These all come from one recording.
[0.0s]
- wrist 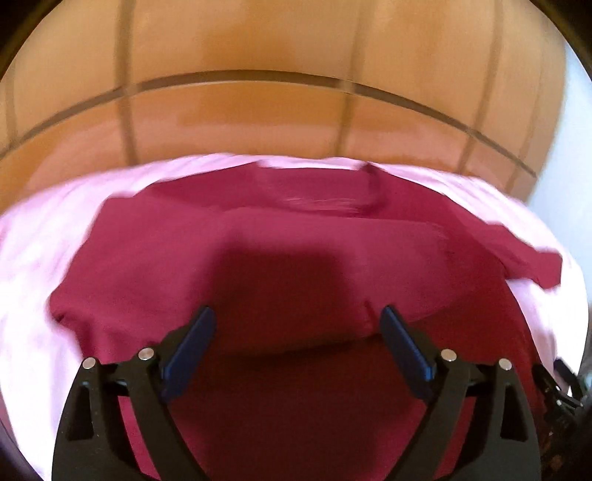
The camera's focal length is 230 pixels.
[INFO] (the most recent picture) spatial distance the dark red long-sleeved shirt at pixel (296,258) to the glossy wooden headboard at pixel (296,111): 31.2 centimeters
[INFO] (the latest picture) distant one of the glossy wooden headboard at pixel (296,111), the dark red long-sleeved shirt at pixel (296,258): the glossy wooden headboard
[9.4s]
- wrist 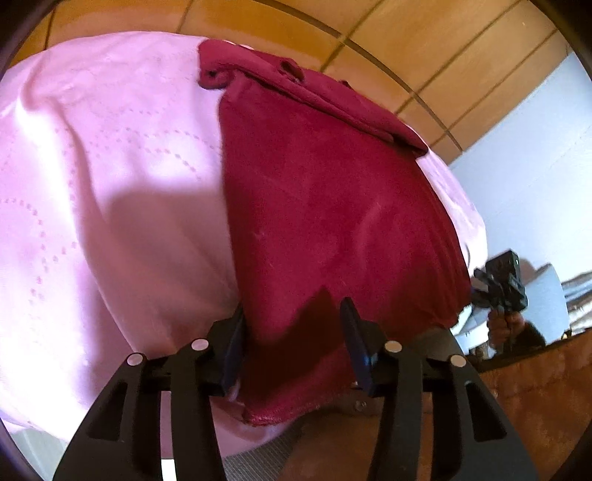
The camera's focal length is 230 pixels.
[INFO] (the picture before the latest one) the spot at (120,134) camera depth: 28.6 centimeters
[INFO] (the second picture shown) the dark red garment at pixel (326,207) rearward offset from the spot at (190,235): 5.7 centimeters
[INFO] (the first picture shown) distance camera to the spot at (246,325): 13.0 centimeters
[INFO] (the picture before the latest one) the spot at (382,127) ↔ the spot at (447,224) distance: 26.8 centimeters
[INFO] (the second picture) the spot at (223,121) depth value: 17.2 centimeters
